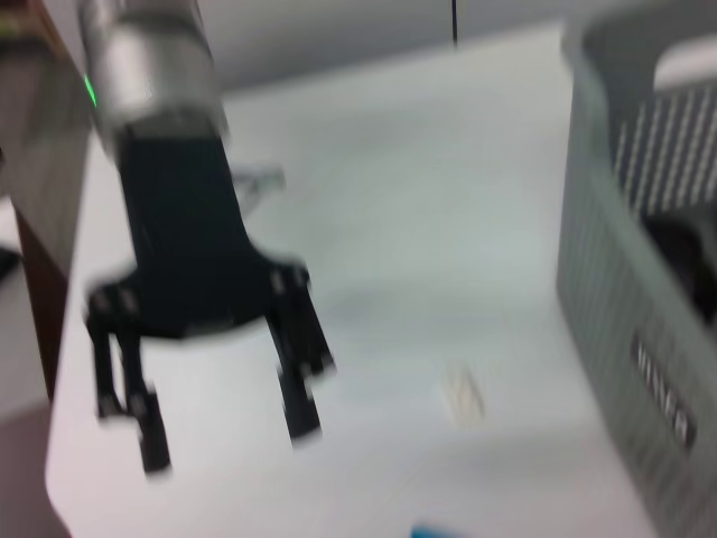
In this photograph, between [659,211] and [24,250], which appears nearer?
[659,211]

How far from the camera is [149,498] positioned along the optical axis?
1.314 ft

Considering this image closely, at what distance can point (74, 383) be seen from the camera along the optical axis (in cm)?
46.3

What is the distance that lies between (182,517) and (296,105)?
1.285 ft

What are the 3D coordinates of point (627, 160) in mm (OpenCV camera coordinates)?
(161, -69, 421)

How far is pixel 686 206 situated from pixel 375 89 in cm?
30.1

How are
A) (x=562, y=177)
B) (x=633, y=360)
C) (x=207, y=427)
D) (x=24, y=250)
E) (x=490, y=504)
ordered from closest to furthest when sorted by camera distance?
(x=633, y=360), (x=490, y=504), (x=207, y=427), (x=562, y=177), (x=24, y=250)

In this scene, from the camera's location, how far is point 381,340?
0.451 metres

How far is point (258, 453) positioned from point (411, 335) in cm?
12.3

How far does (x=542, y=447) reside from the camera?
38.7 centimetres

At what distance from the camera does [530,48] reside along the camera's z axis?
0.650 meters

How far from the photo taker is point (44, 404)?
0.706 metres

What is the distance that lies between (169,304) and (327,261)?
259 mm

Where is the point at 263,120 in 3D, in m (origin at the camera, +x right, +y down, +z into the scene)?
(-0.094, -0.142, 0.633)

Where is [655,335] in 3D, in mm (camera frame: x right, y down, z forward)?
(120, 26, 283)

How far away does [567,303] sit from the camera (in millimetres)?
421

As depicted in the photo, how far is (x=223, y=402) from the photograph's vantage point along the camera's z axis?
43.6 centimetres

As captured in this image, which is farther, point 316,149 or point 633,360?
point 316,149

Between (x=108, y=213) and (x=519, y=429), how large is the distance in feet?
1.252

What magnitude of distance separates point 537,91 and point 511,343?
0.273 m

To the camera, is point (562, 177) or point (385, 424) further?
point (562, 177)

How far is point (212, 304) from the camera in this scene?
254mm

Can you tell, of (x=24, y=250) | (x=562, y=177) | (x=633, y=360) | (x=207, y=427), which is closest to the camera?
(x=633, y=360)
